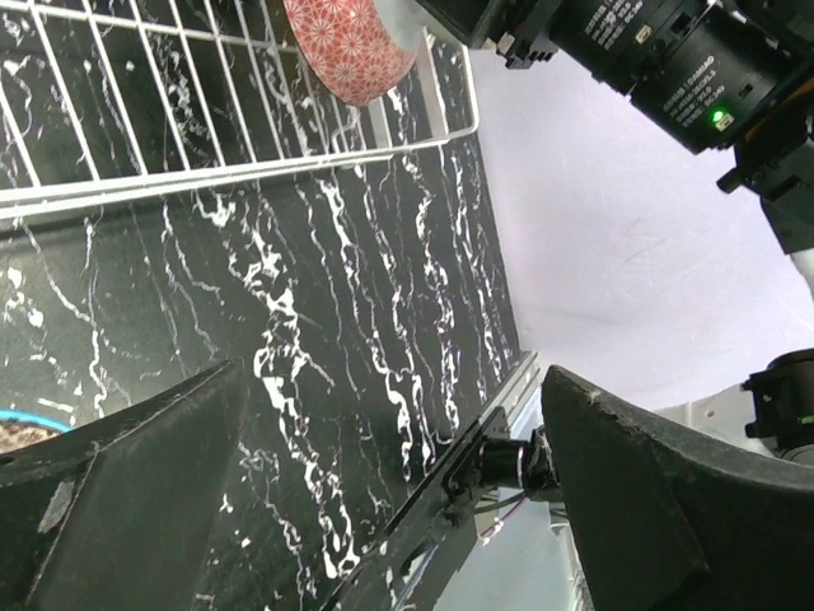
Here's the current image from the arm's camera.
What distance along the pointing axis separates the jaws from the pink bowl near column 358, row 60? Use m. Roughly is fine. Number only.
0.23

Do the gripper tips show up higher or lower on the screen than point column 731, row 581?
higher

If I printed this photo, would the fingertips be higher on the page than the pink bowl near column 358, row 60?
no

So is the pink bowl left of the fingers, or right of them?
left

